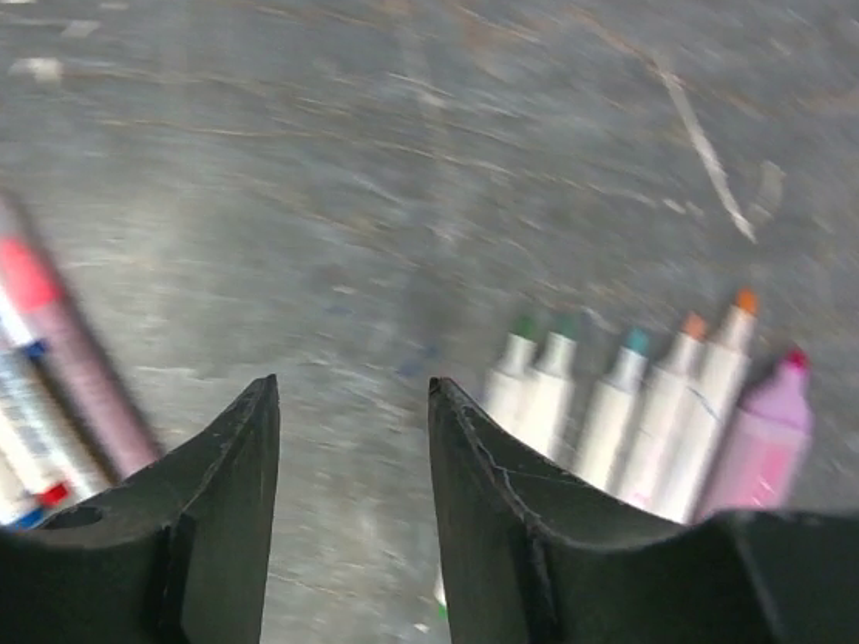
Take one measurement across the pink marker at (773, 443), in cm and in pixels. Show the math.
Real size ≈ 2.5 cm
Edges: (732, 427), (804, 456)
Apparent size = √((804 − 732)² + (456 − 427)²) = 78 px
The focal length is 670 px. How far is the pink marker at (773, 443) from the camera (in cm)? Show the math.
Depth = focal length × real size / apparent size = 670 × 2.5 / 78 = 21.5 cm
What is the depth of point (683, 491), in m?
0.23
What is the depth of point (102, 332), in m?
0.23
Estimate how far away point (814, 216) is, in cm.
22.3
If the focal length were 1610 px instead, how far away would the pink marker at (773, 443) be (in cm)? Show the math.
Depth = focal length × real size / apparent size = 1610 × 2.5 / 78 = 51.6 cm
